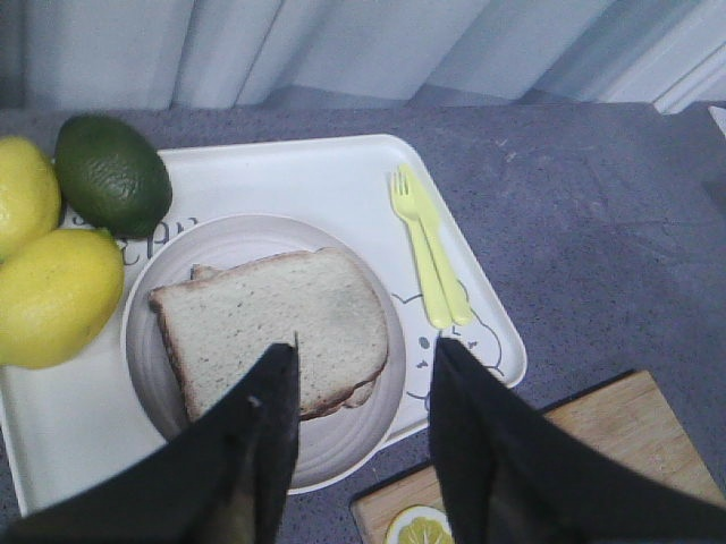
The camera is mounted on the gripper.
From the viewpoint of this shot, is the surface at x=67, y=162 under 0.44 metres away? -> yes
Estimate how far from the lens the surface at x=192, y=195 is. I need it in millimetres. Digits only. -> 427
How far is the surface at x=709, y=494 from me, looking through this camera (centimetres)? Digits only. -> 48.5
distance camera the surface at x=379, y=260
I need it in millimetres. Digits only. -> 475
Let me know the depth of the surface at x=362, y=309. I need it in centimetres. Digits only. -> 37.1
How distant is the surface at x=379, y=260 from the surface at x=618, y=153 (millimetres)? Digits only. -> 441
